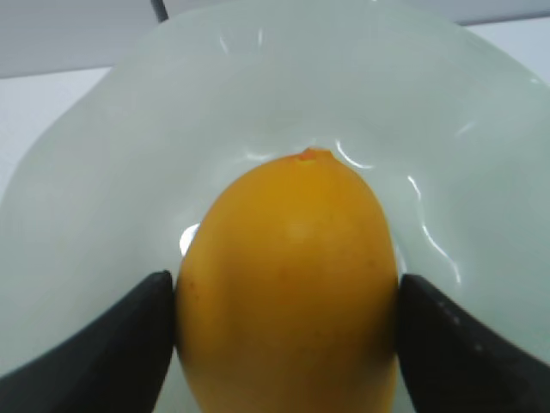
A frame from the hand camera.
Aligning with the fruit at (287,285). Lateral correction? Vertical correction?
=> Right: 0 millimeters / up: 22 millimeters
